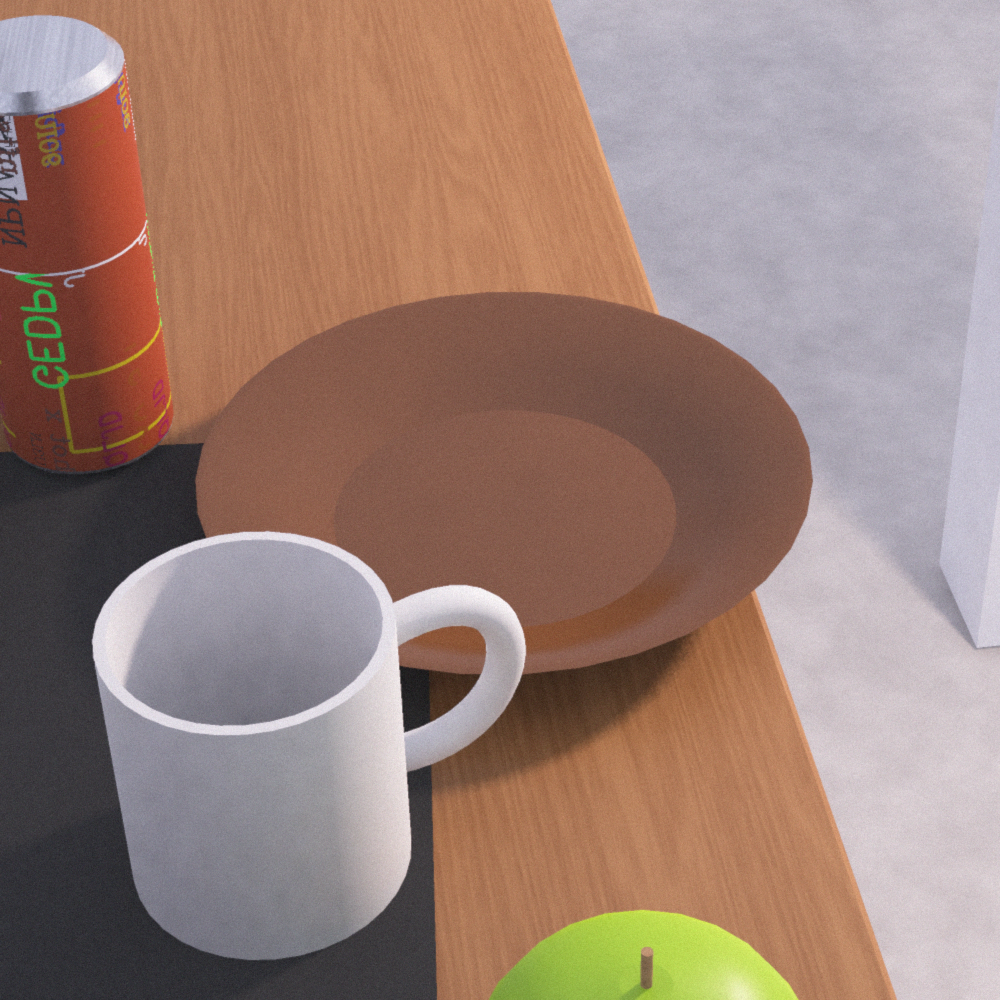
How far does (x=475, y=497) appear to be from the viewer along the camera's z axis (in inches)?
27.94

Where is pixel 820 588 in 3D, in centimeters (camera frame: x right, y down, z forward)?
(27.9, 7.7, 204.8)

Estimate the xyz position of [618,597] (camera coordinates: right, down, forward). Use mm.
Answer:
(34, 28, 673)

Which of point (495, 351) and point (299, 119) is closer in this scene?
point (495, 351)

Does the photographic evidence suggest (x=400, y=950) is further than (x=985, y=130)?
No

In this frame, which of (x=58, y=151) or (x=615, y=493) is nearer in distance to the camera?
(x=58, y=151)

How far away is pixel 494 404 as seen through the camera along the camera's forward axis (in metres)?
0.744

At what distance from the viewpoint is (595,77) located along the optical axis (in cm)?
276.0

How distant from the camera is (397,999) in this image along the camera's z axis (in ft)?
1.862

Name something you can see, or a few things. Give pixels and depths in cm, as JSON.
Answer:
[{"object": "plate", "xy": [522, 468], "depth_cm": 72.0}]

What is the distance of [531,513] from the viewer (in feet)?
2.307

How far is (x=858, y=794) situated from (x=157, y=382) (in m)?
1.227

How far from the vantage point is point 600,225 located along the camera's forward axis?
835 millimetres

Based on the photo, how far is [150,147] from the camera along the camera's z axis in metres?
0.884

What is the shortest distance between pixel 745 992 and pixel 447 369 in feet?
1.013

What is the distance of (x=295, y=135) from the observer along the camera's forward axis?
0.889m

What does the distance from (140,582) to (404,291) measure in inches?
10.07

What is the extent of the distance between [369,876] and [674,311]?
183.9 centimetres
